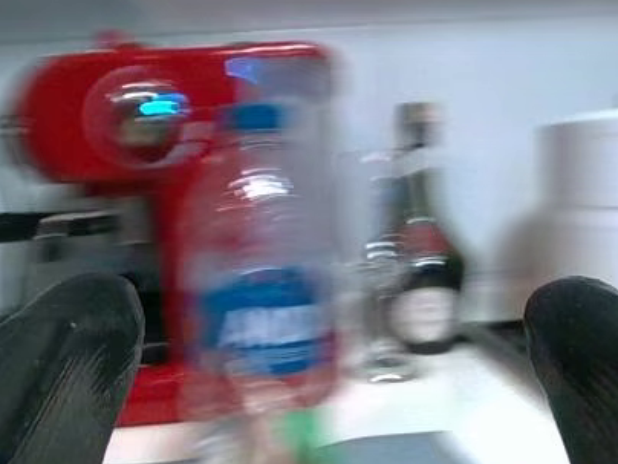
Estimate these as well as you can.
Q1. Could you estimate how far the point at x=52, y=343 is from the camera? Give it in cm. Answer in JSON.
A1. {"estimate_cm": 6.9}

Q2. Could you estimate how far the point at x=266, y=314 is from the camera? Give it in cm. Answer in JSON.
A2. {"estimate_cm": 27.4}

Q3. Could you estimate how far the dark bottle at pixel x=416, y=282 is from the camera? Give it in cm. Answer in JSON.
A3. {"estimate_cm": 56.8}

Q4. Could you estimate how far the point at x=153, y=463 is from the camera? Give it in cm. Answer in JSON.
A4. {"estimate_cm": 38.1}

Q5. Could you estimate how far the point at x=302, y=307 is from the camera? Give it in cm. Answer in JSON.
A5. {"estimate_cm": 27.1}

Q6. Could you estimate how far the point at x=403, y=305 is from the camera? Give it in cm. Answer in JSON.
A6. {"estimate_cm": 57.6}

